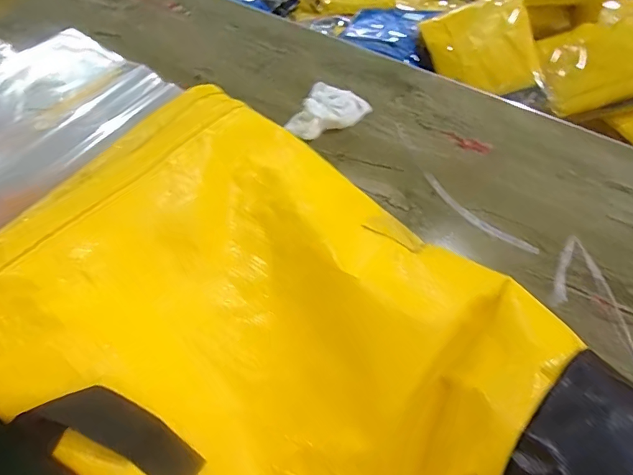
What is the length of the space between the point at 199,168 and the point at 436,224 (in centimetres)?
28.4

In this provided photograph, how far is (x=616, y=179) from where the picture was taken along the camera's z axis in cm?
57.0

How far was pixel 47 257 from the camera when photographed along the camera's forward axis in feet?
0.967

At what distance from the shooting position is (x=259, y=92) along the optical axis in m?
0.646

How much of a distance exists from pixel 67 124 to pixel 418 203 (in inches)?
18.36

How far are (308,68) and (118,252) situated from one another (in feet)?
1.502

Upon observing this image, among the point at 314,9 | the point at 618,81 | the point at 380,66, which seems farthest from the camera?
the point at 314,9

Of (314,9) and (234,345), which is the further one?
(314,9)

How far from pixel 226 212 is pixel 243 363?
0.447 feet

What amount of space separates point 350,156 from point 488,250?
0.207m

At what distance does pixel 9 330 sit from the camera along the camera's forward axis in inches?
10.59

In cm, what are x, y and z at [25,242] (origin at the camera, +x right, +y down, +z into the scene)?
(-19.7, 0.3, 29.0)

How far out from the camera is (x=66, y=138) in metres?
0.557

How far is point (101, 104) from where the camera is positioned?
0.584 m

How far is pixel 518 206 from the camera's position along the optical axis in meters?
0.536

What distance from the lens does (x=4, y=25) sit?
70.5 centimetres

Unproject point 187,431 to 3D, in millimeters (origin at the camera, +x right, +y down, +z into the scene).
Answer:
(-92, 139, 307)

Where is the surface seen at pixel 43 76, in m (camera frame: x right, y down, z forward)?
(-0.387, -0.228, 0.608)

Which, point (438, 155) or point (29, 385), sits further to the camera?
point (438, 155)

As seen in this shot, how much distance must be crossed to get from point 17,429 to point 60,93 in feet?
2.156

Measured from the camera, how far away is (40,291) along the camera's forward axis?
0.287 metres

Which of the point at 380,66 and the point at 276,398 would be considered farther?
the point at 380,66

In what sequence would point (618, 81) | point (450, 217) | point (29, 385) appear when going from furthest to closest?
1. point (618, 81)
2. point (450, 217)
3. point (29, 385)
